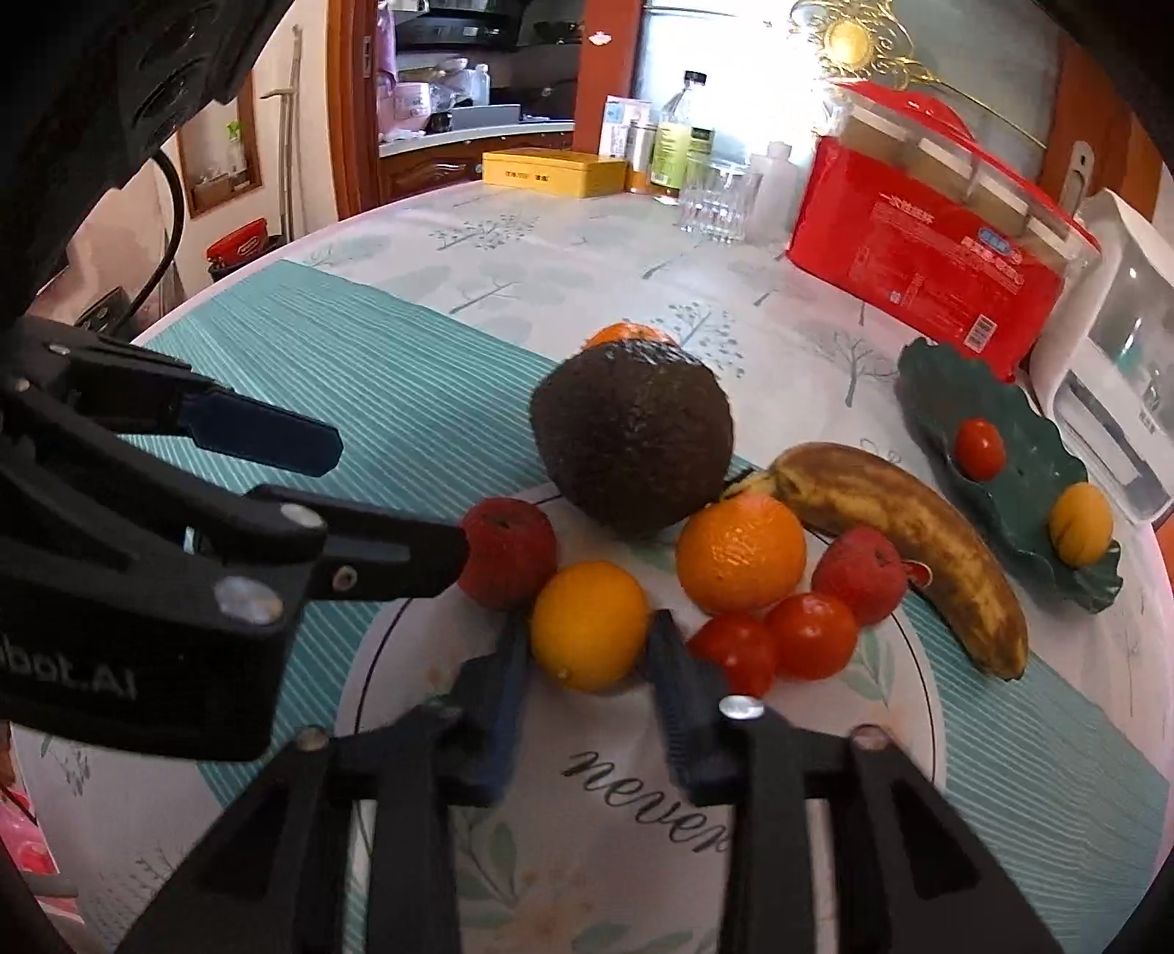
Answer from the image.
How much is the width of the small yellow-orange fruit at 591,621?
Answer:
Around 1.2 inches across.
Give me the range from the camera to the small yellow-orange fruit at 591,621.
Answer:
It's roughly 4.1 inches from the lens.
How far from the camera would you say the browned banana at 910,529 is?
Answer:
About 5.3 inches.
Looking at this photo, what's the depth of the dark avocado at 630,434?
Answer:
Close to 4.8 inches.
